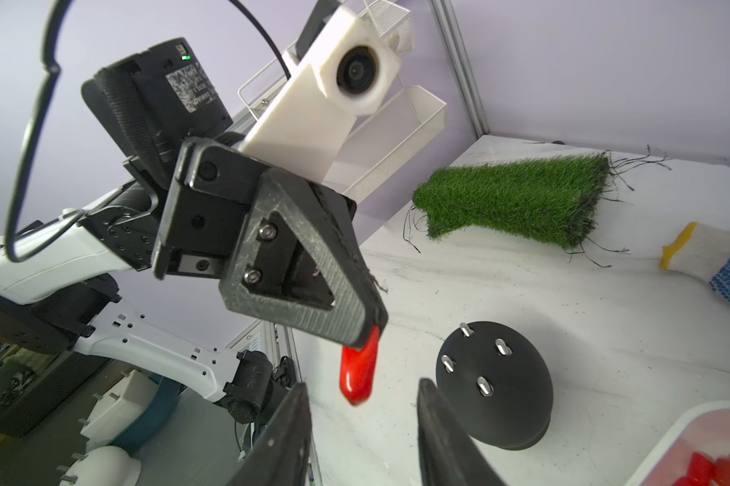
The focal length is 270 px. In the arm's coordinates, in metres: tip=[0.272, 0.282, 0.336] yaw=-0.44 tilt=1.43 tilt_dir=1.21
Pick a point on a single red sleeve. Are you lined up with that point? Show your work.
Single red sleeve: pixel (359, 372)
Where the gripper would land if lowered straight down: (361, 395)
Offset right in the image ≈ 0.005 m
Offset up in the image ≈ 0.000 m
Image right, in the arm's axes = (cos(yaw), sin(yaw)) = (cos(-0.44), sin(-0.44)) = (0.905, -0.426)
Image up, in the arm's axes = (-sin(yaw), cos(yaw)) = (0.426, 0.905)
Move = offset right × image right + offset up × image up = 0.005 × (0.905, -0.426) + 0.000 × (0.426, 0.905) = (0.005, -0.002) m
New position = tip + move = (0.272, 0.282) + (0.005, -0.002) = (0.277, 0.280) m
Length of the move = √(0.005² + (-0.002)²) = 0.005 m
Lined up (within 0.02 m)? 0.005 < 0.02, so yes
